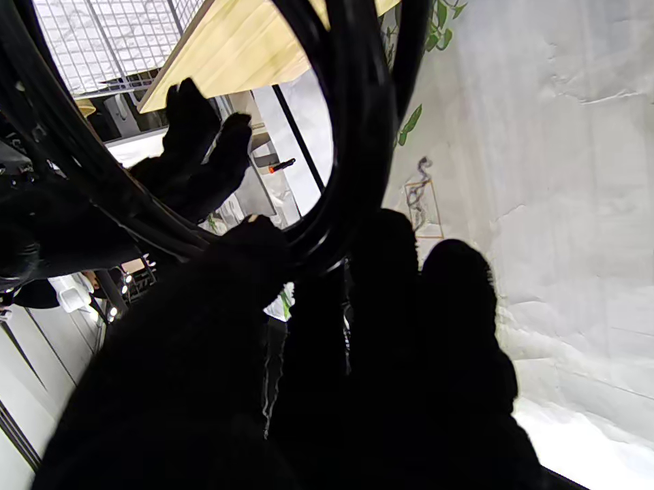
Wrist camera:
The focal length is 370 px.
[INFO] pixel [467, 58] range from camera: 64.2 centimeters
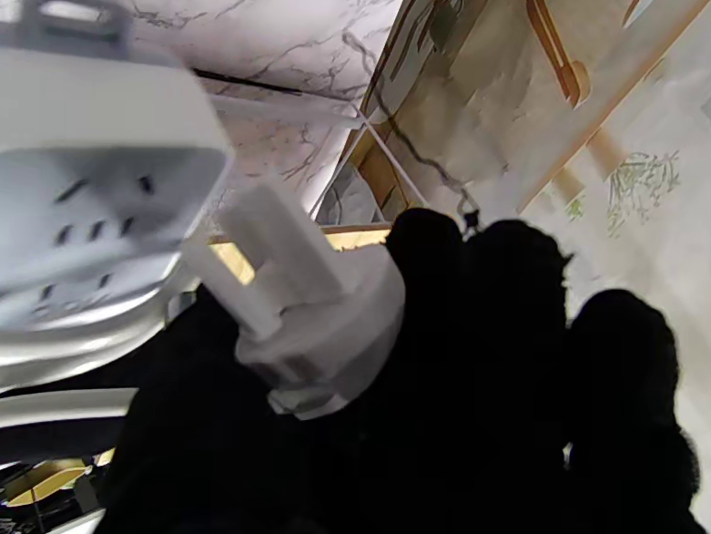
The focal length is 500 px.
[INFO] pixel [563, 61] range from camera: 56.6 centimeters
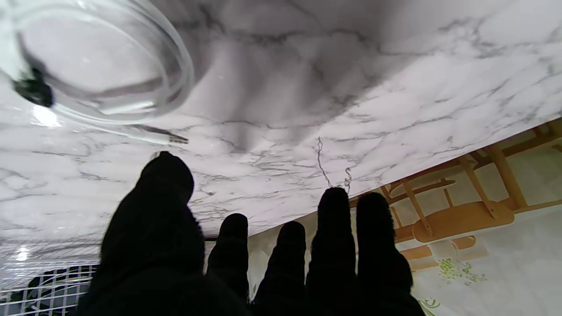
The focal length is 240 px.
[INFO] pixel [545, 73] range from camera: 17.9 centimeters
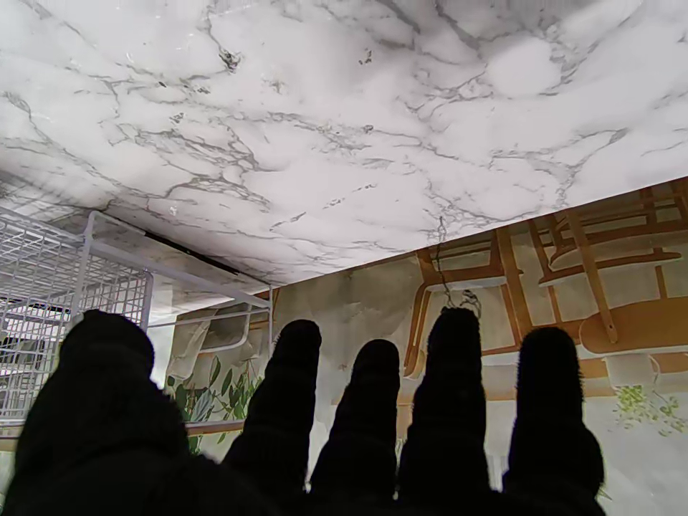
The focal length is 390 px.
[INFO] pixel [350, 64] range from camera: 19.3 centimeters
